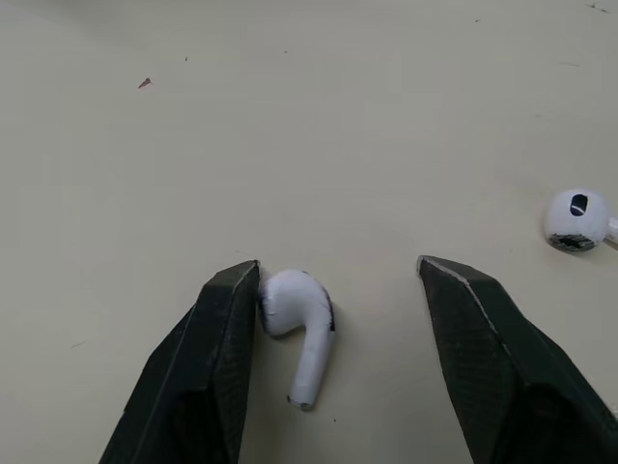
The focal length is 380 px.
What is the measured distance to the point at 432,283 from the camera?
98 millimetres

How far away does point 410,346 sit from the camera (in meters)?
0.092

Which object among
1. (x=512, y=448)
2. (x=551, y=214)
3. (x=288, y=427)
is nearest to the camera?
(x=512, y=448)

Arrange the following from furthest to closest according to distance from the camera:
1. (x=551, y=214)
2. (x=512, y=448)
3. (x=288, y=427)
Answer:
1. (x=551, y=214)
2. (x=288, y=427)
3. (x=512, y=448)

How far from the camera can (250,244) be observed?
0.106 meters

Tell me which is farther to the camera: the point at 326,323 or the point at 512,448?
the point at 326,323

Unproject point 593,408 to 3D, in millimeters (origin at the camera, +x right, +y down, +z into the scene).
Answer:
(43, 27, 58)

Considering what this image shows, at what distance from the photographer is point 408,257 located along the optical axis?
104 millimetres

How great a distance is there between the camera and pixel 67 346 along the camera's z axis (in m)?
0.093

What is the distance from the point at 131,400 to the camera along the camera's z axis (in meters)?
0.061

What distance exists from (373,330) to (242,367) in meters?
0.034

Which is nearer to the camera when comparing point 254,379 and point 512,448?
point 512,448

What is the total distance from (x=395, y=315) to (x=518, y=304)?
3.2 centimetres

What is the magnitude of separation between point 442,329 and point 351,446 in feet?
0.109

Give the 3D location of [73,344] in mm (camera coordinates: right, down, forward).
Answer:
(-58, 27, 93)

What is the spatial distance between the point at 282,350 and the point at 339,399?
18 mm

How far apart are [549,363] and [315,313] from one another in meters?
0.047

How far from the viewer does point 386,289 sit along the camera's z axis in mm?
99

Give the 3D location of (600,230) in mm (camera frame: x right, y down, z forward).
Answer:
(76, -1, 99)

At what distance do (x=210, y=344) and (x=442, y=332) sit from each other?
2.13 inches

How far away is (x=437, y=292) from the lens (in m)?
0.094

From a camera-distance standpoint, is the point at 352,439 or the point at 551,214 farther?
the point at 551,214

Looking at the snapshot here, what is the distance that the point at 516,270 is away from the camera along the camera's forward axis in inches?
4.08
